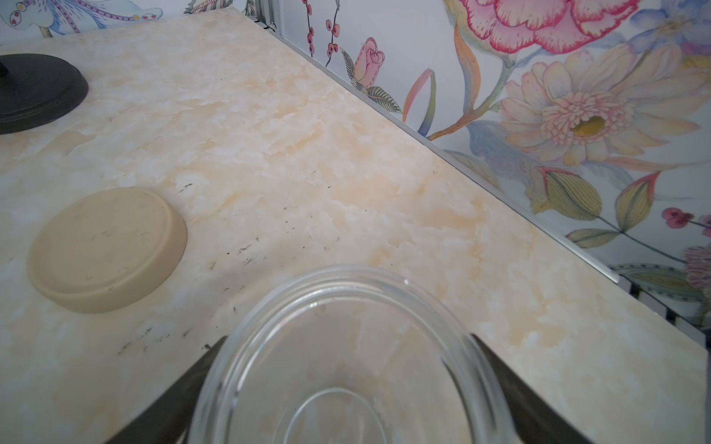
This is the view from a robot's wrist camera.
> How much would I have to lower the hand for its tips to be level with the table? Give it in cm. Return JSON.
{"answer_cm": 7.7}
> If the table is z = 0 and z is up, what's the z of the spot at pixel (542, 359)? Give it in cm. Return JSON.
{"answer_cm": 0.0}
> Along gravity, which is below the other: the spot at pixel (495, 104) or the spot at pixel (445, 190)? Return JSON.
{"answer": "spot at pixel (445, 190)"}
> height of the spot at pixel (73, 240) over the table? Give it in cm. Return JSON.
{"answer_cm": 1.8}
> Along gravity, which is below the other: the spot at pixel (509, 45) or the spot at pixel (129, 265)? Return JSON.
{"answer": "spot at pixel (129, 265)"}
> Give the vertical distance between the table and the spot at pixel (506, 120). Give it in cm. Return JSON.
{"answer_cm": 2.8}
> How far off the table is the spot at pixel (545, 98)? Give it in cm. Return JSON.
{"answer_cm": 6.5}
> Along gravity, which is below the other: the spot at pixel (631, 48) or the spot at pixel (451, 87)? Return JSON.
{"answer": "spot at pixel (451, 87)"}
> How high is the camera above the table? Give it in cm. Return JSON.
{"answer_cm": 18.2}
